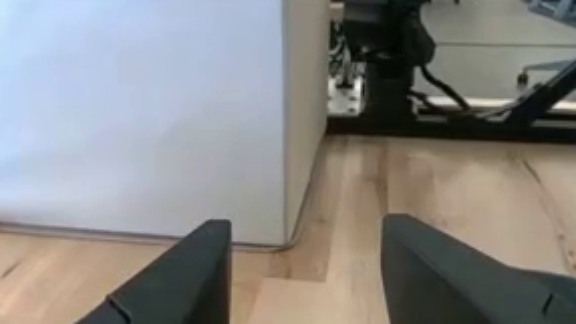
In terms of depth, which comes first from the camera: the spot at pixel [359, 97] or the spot at pixel [200, 153]?
Answer: the spot at pixel [200, 153]
How distant is the spot at pixel [85, 111] from the spot at pixel [359, 97]? Measure in metres.
Answer: 0.389m
Work out whether the spot at pixel [299, 218] or the spot at pixel [85, 111] is the more distant one.
Answer: the spot at pixel [299, 218]
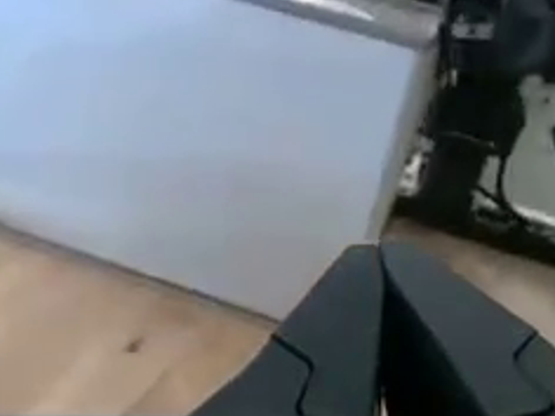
In terms of depth, which comes first from the camera: the table at [118, 278] or the spot at pixel [186, 384]?
Answer: the spot at pixel [186, 384]
How distant is the table at [118, 278] from the spot at pixel [339, 381]? Measure in metres.
Answer: 0.478m
Work out whether the spot at pixel [476, 92] or the spot at pixel [137, 266] is the more distant one.
Answer: the spot at pixel [476, 92]
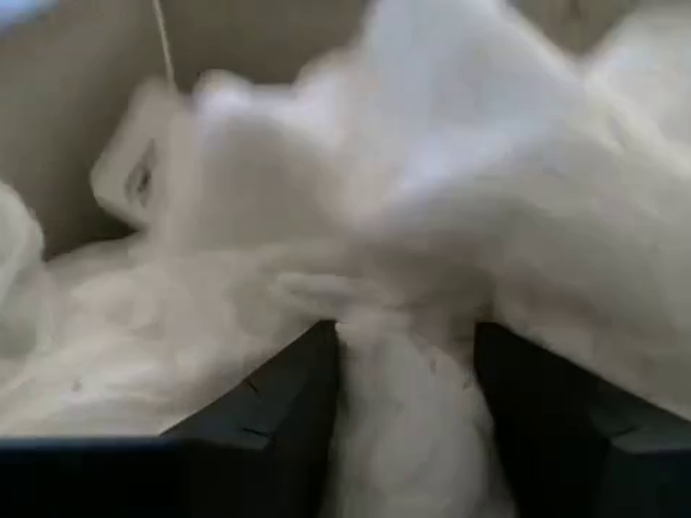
How distant is the bunched white garment at [387, 288] from the spot at pixel [439, 317]? Measure in metres.
Answer: 0.012m
Work out whether the spot at pixel [439, 317] or the spot at pixel [245, 405] is the more distant one.
Answer: the spot at pixel [439, 317]
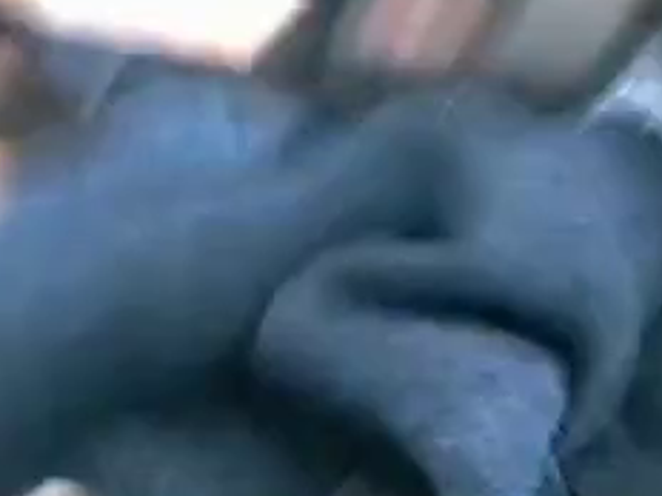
How distant is the dark navy garment at [418, 300] from the spot at pixel [583, 429]? Measure in metres.
Answer: 0.022m
